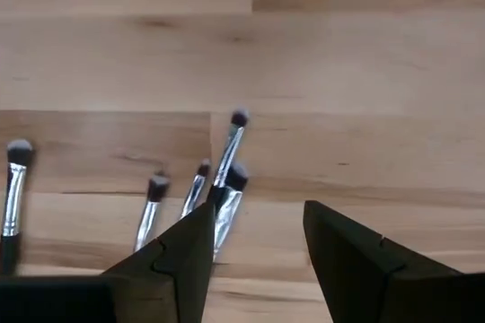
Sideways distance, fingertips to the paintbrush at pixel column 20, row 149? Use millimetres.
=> It comes to 124 mm to the left.
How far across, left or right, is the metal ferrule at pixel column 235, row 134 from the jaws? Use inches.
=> Approximately 0.4 in to the left.
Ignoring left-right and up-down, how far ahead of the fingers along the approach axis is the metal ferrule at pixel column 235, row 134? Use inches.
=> 1.6 in forward.
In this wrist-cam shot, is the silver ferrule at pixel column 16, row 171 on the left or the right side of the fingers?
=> From what I can see, left.
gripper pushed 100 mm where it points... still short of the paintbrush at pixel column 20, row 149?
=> No.
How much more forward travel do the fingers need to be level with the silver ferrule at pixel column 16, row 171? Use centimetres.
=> That'd be 4.4 cm.
